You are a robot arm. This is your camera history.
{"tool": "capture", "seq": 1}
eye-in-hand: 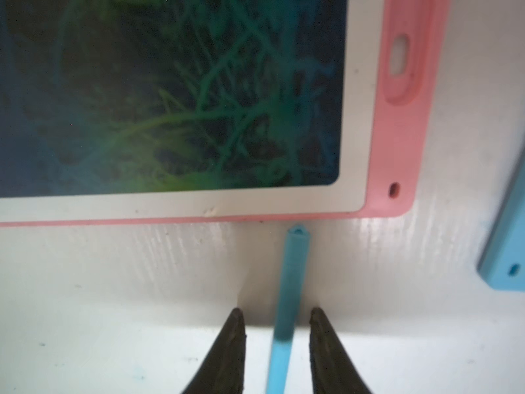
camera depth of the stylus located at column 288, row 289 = 87 millimetres
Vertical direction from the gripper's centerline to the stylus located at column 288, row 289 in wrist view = up
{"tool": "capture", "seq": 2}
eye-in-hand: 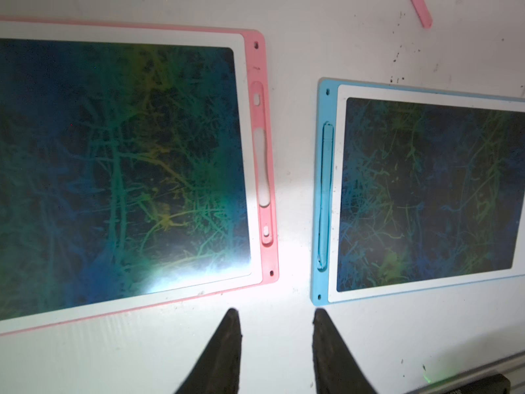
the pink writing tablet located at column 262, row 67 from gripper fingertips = 158 millimetres
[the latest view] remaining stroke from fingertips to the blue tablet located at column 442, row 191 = 137 millimetres
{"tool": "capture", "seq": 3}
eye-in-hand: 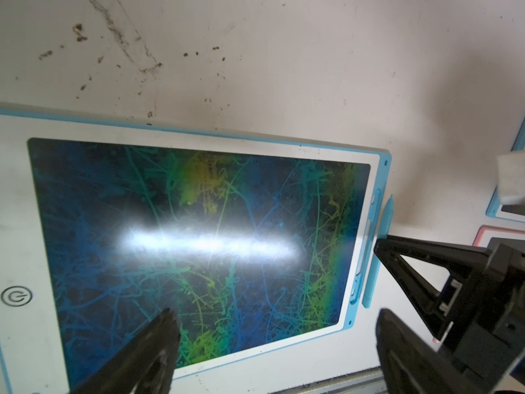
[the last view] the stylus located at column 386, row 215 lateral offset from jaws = 114 millimetres right
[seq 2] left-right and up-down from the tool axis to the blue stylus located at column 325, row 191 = 42 millimetres right; 4 millimetres up
